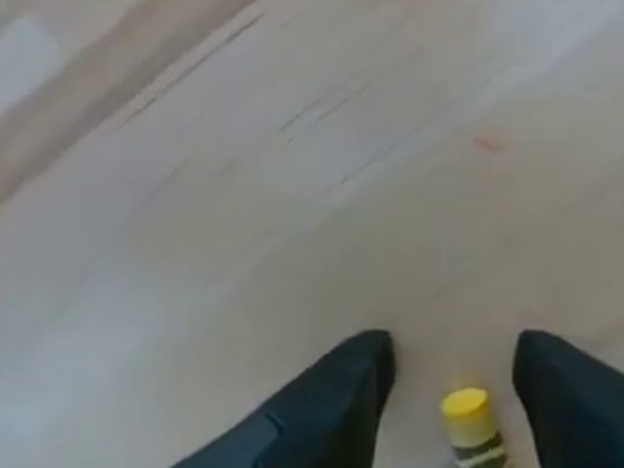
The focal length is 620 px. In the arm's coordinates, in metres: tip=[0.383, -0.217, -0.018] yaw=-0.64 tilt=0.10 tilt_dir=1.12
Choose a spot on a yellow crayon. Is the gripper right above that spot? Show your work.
Yellow crayon: pixel (482, 459)
Where the gripper would land: (460, 365)
Error right in the image ≈ 0.004 m
Error up in the image ≈ -0.012 m
Image right, in the arm's axes = (cos(yaw), sin(yaw)) = (cos(-0.64), sin(-0.64)) = (0.802, -0.597)
Image up, in the arm's axes = (-sin(yaw), cos(yaw)) = (0.597, 0.802)
Move = error right * image right + error up * image up = 0.004 * (0.802, -0.597) + (-0.012) * (0.597, 0.802) = (-0.004, -0.012) m
New position = tip + move = (0.383, -0.217) + (-0.004, -0.012) = (0.379, -0.229) m
Length of the move = sqrt((-0.004)^2 + (-0.012)^2) = 0.013 m
Lined up (within 0.02 m)? 0.013 < 0.02, so yes
